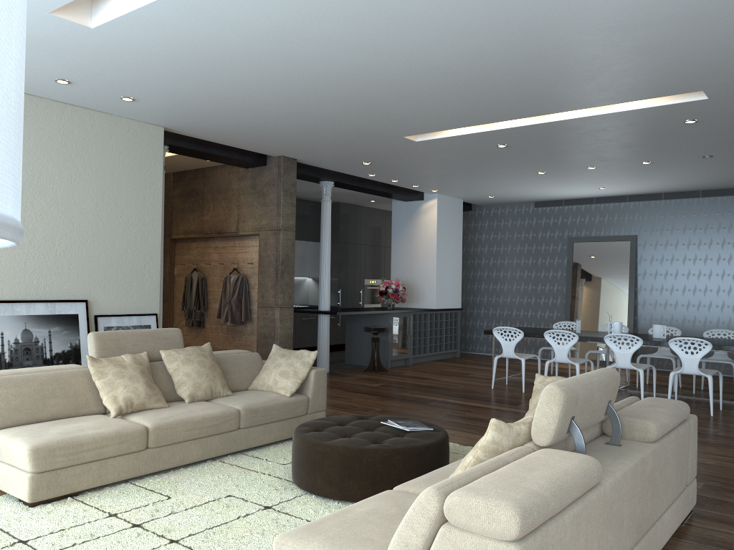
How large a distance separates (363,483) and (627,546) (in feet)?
5.18

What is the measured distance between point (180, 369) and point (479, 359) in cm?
765

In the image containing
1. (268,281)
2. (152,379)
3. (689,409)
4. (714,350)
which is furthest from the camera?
(268,281)

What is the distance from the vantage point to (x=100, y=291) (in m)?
6.28

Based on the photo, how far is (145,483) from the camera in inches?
162

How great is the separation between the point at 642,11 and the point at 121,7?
320cm

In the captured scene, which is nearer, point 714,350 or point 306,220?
point 714,350

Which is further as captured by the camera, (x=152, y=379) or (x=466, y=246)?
(x=466, y=246)

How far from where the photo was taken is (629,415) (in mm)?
3207

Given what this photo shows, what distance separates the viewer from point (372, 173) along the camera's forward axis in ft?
31.0

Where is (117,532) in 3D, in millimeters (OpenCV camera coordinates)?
(-1295, 1336, 3296)

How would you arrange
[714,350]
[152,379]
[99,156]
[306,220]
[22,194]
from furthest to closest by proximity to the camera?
[306,220] → [714,350] → [99,156] → [22,194] → [152,379]

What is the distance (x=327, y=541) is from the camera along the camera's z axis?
232cm

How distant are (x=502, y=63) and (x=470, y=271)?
27.6 ft

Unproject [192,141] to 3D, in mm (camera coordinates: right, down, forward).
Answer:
(-2057, -1575, 7491)

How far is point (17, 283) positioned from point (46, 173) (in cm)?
105

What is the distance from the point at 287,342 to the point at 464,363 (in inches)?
155

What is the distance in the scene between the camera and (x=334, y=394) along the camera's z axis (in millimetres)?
7670

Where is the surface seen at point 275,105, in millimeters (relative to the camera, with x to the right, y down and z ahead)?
(-855, -1586, 5948)

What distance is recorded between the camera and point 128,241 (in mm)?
6521

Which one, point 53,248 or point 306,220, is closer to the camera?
point 53,248

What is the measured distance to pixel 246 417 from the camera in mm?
4881

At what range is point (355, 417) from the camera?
15.3 feet
